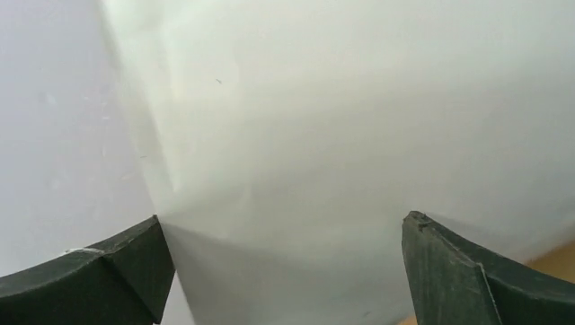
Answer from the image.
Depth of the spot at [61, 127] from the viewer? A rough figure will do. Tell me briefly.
Looks like 53 centimeters.

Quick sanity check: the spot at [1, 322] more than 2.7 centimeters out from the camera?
Yes.

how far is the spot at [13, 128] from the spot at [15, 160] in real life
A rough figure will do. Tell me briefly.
Around 4 centimeters, point to point.

